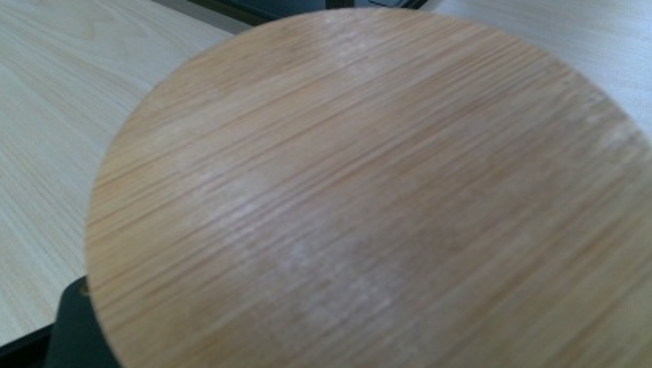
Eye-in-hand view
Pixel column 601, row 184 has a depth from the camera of 4 centimeters.
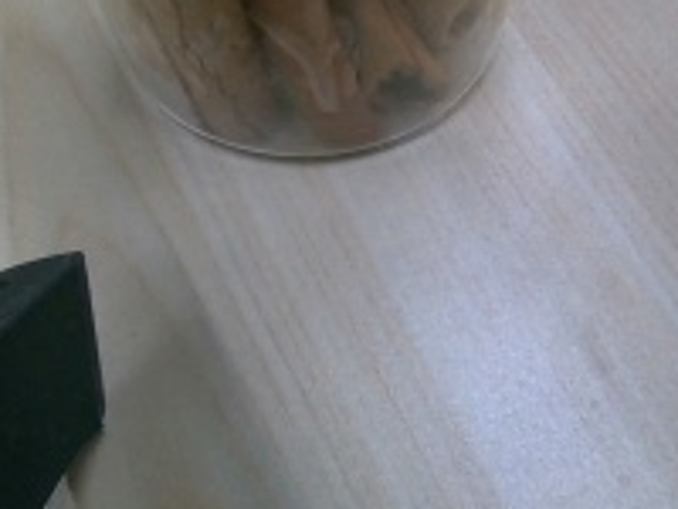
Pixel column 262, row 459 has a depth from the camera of 10 centimeters.
